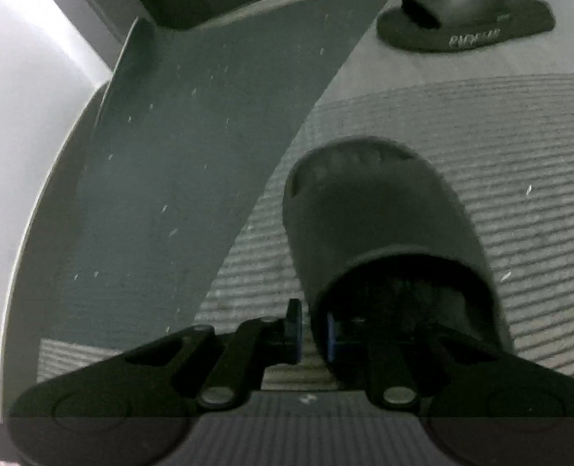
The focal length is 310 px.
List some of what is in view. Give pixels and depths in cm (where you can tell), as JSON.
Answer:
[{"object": "black slide sandal", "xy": [379, 215]}, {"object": "ribbed grey mat", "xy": [533, 208], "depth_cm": 19.6}]

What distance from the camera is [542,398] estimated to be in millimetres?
42

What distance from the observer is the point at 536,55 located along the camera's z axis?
266 millimetres

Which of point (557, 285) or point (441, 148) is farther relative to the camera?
point (441, 148)

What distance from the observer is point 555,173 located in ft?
0.65

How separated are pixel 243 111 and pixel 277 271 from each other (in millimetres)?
237

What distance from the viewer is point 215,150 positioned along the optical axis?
14.54 inches

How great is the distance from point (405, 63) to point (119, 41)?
1.866 feet

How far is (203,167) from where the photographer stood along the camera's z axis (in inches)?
14.27

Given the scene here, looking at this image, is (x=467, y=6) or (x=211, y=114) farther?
(x=211, y=114)

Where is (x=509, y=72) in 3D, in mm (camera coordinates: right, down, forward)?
(266, -201, 269)

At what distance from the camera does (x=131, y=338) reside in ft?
0.95

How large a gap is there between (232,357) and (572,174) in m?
0.31

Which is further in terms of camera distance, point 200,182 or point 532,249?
point 200,182

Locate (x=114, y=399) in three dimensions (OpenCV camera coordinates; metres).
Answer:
(-0.039, 0.036, 0.053)

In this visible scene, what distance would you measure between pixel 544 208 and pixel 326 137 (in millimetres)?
225

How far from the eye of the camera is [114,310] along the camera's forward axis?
1.048 ft

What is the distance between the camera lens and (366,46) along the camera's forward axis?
14.93 inches
